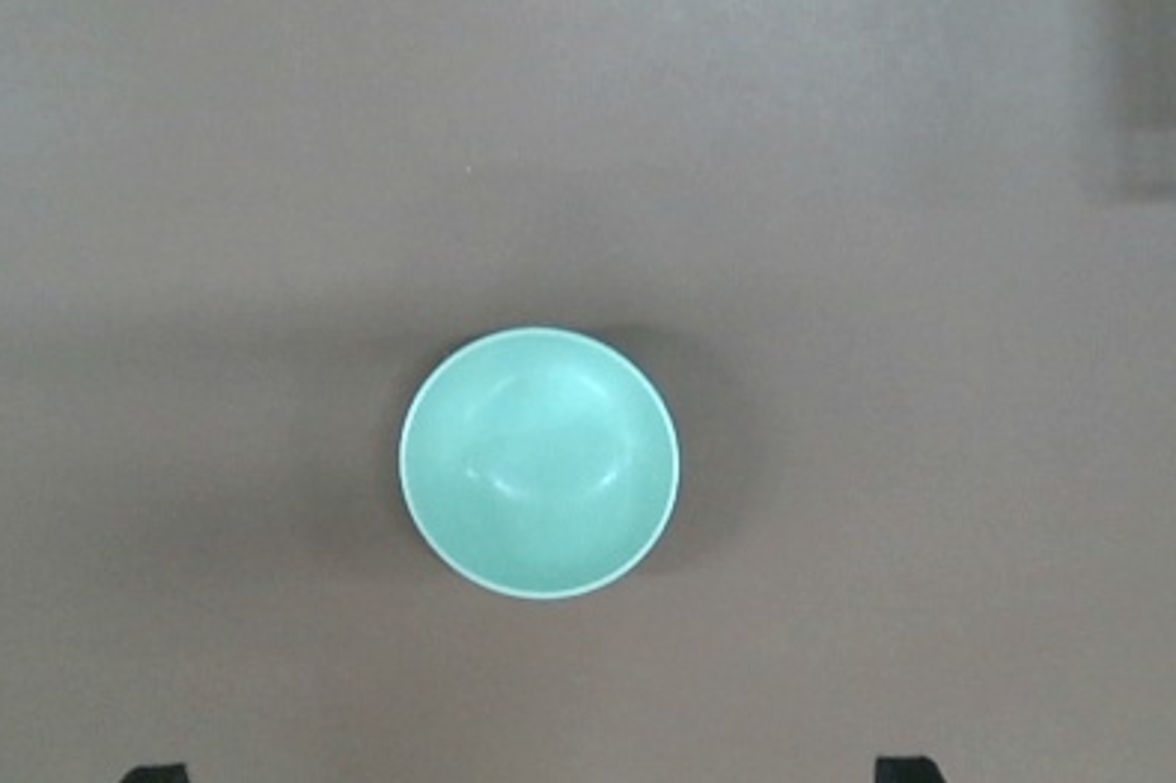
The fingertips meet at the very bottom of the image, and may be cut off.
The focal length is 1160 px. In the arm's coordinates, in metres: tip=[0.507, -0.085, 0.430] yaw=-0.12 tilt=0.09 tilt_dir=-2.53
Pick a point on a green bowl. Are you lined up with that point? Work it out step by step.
Green bowl: at (540, 439)
Where the gripper would land: (637, 332)
Error right in the image ≈ -0.050 m
Error up in the image ≈ -0.055 m
Image right, in the arm's axes = (cos(yaw), sin(yaw)) = (cos(-0.12), sin(-0.12)) = (0.993, -0.120)
Image up, in the arm's axes = (-sin(yaw), cos(yaw)) = (0.120, 0.993)
Move = error right * image right + error up * image up = -0.050 * (0.993, -0.120) + (-0.055) * (0.120, 0.993) = (-0.056, -0.049) m
Target = tip + move = (0.507, -0.085) + (-0.056, -0.049) = (0.451, -0.134) m
Distance to move = sqrt((-0.056)^2 + (-0.049)^2) = 0.074 m
Lined up (within 0.02 m)? 0.074 >= 0.02, so no
